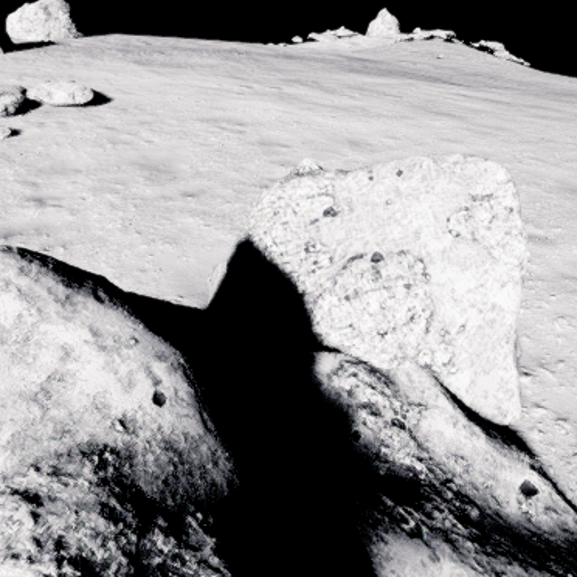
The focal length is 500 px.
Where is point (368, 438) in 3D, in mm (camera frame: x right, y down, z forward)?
(521, 942, 3445)

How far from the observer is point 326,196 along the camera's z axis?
4476 millimetres

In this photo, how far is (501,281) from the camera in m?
4.14

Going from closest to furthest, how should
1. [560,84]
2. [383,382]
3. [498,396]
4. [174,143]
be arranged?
[383,382]
[498,396]
[174,143]
[560,84]

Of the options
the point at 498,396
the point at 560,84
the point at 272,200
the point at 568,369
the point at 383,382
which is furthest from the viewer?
the point at 560,84

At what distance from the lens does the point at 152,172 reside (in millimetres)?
8604

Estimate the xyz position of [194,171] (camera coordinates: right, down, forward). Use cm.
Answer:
(-169, -214, 870)

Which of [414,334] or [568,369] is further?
[568,369]

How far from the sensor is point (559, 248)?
6807mm

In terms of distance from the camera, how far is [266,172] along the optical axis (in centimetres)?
872

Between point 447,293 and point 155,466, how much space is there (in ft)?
9.50

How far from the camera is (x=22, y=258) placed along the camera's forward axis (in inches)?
74.2

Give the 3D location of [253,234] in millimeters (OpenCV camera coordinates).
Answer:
(-332, -535, 4692)

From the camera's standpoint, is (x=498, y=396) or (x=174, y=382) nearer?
(x=174, y=382)

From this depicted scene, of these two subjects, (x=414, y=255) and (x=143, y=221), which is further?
(x=143, y=221)

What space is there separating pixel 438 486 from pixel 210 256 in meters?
4.04

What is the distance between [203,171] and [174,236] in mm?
2320

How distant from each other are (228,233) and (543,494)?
15.4 ft

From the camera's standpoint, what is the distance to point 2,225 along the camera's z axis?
6986 millimetres

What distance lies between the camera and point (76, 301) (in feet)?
6.35

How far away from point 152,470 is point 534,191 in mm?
8409

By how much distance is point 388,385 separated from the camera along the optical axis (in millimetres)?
3878

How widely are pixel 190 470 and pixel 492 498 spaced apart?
2.41 meters
